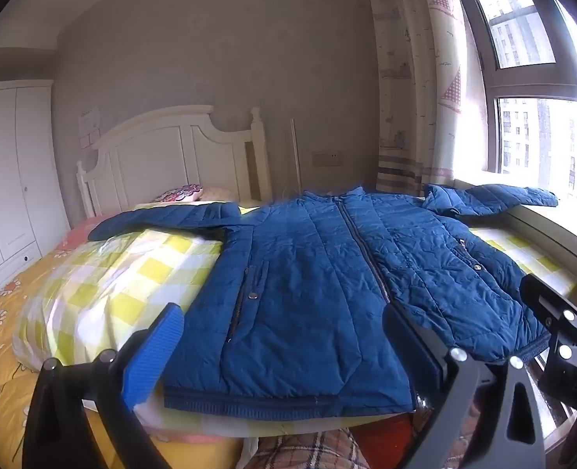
<question>is the white headboard at <175, 151> closer than 200 centimeters to the camera
A) No
B) Yes</question>
<answer>B</answer>
<question>Looking at this photo, what's the depth of the blue quilted zip jacket at <316, 285>?
A) 31 centimeters
B) 21 centimeters</question>
<answer>A</answer>
<question>Tell me the distance from the viewpoint to the point at <307, 439>.
A) 28 centimeters
B) 14 centimeters
C) 20 centimeters
D) 40 centimeters</question>
<answer>A</answer>
<question>How far is the point at <317, 138> from where the picture was taken?
A) 61 centimeters
B) 28 centimeters
C) 134 centimeters</question>
<answer>C</answer>
<question>Please compute the straight-line distance between the blue quilted zip jacket at <316, 285> and the point at <452, 306>.
A) 18 centimeters
B) 5 centimeters
C) 11 centimeters
D) 7 centimeters</question>
<answer>A</answer>
<question>Find which of the point at <452, 306> and the point at <359, 183> lies farther from the camera.
A) the point at <359, 183>
B) the point at <452, 306></question>
<answer>A</answer>
